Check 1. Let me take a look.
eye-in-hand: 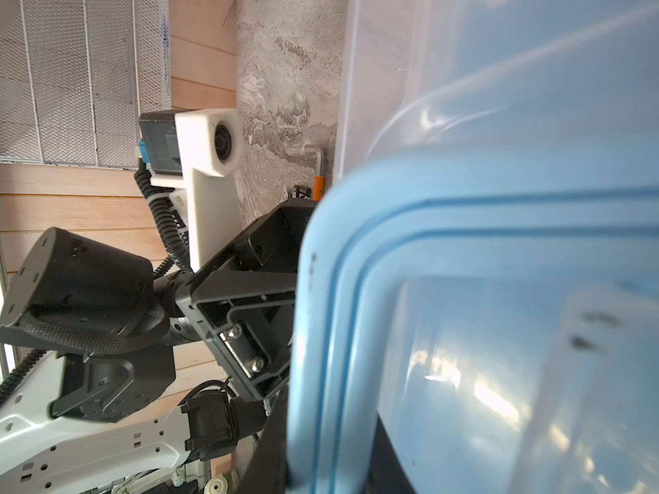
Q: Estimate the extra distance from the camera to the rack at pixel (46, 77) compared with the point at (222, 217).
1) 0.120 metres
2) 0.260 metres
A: 2) 0.260 metres
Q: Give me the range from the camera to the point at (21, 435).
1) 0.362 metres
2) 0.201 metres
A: 2) 0.201 metres
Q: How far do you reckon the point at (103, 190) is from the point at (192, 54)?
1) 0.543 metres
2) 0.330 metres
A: 2) 0.330 metres
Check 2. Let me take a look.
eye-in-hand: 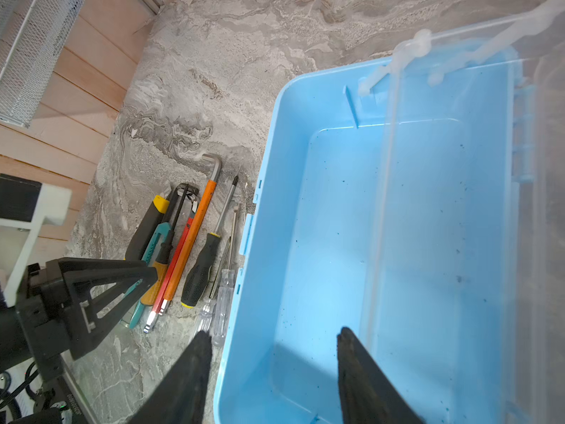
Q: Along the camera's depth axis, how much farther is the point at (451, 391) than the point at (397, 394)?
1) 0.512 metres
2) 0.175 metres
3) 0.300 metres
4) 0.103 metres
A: 4) 0.103 metres
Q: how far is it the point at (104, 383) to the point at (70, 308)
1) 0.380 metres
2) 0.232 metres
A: 2) 0.232 metres
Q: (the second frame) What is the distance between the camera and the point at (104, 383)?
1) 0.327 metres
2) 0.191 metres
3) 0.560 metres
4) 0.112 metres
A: 1) 0.327 metres
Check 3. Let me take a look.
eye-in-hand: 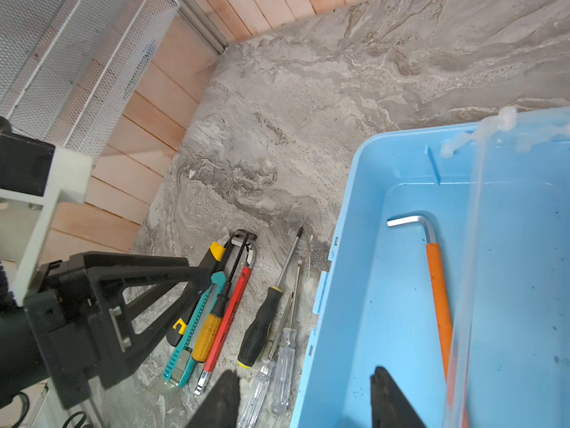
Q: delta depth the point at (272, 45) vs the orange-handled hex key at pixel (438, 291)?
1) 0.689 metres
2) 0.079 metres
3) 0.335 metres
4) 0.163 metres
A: 3) 0.335 metres
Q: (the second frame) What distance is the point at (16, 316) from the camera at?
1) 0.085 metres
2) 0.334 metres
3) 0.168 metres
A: 3) 0.168 metres
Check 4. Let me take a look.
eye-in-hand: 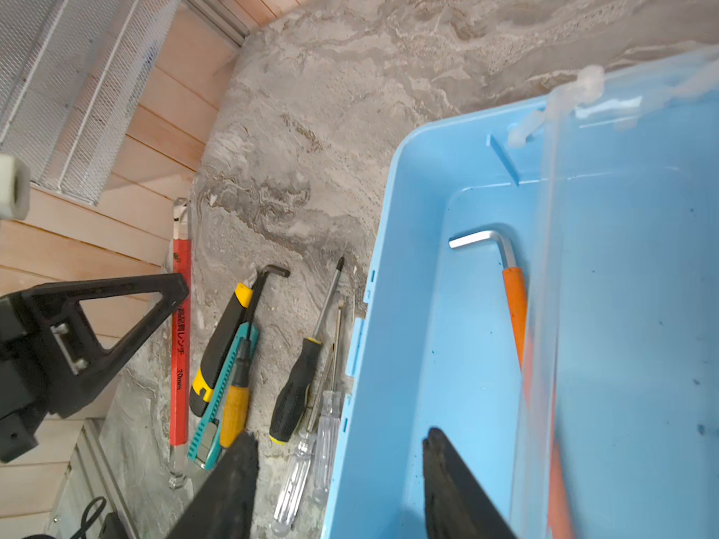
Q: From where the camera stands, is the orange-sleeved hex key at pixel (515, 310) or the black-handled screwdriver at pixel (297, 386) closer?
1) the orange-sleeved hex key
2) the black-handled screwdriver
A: 1) the orange-sleeved hex key
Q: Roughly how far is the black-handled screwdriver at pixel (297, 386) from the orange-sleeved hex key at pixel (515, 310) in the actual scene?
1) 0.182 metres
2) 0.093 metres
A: 1) 0.182 metres
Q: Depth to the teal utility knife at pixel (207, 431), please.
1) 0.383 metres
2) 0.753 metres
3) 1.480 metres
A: 1) 0.383 metres
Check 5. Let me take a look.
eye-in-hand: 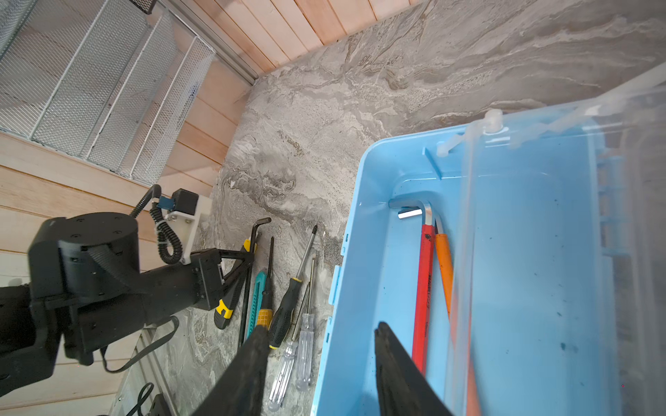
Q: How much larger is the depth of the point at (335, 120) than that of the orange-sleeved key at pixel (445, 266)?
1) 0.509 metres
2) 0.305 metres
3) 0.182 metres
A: 3) 0.182 metres
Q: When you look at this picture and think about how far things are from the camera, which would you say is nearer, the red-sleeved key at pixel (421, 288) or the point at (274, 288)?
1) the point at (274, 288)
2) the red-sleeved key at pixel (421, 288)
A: 2) the red-sleeved key at pixel (421, 288)
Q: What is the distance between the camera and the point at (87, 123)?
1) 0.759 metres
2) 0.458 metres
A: 2) 0.458 metres
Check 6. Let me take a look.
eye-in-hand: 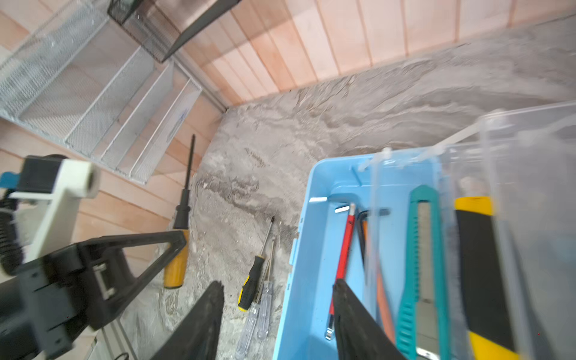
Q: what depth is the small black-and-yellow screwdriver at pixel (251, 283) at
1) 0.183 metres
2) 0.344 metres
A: 2) 0.344 metres
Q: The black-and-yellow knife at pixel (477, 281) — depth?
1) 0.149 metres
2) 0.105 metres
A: 1) 0.149 metres
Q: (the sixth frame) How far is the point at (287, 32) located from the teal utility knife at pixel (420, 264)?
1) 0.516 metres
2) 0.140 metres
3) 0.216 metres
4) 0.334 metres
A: 1) 0.516 metres
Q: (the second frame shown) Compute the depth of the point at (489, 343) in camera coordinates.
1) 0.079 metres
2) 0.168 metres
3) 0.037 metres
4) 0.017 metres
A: 2) 0.168 metres
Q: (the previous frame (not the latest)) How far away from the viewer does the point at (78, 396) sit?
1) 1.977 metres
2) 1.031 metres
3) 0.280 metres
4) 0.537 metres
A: 4) 0.537 metres
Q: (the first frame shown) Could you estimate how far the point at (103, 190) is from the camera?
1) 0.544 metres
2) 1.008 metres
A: 1) 0.544 metres
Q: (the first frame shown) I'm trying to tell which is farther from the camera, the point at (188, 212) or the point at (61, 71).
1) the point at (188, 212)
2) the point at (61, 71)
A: 2) the point at (61, 71)
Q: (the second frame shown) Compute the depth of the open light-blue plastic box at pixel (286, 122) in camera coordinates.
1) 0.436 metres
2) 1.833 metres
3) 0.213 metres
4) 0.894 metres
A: 3) 0.213 metres
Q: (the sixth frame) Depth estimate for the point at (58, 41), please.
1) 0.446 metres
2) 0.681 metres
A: 1) 0.446 metres
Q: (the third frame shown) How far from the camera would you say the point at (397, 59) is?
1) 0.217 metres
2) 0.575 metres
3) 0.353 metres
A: 3) 0.353 metres
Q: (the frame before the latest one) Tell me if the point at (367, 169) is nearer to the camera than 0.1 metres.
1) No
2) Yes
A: 1) No
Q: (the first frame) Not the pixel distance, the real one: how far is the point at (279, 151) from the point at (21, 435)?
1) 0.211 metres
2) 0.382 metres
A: 2) 0.382 metres
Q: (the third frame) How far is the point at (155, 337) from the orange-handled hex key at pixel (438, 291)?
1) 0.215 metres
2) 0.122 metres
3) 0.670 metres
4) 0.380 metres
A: 1) 0.215 metres
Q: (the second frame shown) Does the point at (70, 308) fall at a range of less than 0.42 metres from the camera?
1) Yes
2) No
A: 1) Yes
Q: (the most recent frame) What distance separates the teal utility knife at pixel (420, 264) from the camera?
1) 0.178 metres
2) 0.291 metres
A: 1) 0.178 metres
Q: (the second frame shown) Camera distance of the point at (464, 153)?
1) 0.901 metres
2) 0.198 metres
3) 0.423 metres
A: 2) 0.198 metres
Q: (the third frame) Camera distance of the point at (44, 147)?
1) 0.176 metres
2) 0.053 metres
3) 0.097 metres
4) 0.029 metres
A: 1) 0.176 metres
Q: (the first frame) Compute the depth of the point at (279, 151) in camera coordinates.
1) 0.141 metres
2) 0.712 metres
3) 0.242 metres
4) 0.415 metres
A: 4) 0.415 metres
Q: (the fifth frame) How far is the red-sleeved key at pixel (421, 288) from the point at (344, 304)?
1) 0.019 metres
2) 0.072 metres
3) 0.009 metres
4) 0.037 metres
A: 2) 0.072 metres
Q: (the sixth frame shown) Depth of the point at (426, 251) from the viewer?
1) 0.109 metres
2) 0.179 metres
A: 2) 0.179 metres
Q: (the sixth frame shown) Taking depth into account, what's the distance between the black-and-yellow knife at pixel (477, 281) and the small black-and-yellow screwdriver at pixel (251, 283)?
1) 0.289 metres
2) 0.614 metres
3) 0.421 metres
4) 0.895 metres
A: 1) 0.289 metres
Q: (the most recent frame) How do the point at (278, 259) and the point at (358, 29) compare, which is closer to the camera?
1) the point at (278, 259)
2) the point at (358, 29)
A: 1) the point at (278, 259)
